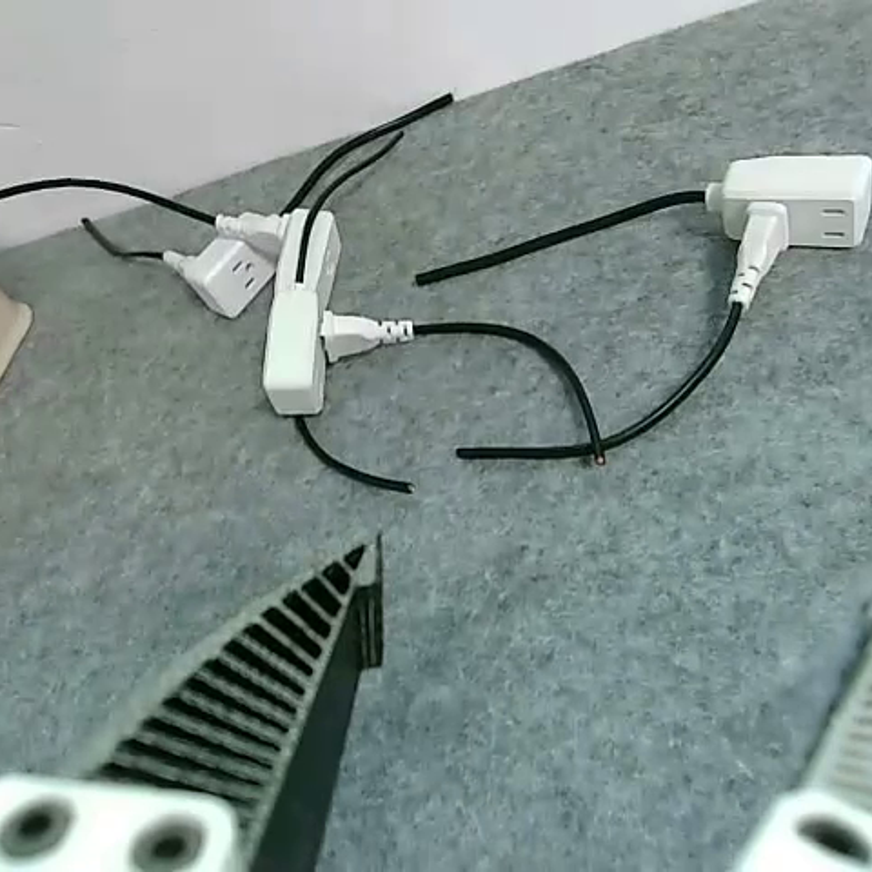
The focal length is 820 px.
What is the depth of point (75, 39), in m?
0.427
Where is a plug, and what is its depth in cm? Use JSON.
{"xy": [822, 189], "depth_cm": 28.5}
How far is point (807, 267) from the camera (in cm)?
30.2
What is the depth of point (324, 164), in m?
0.444
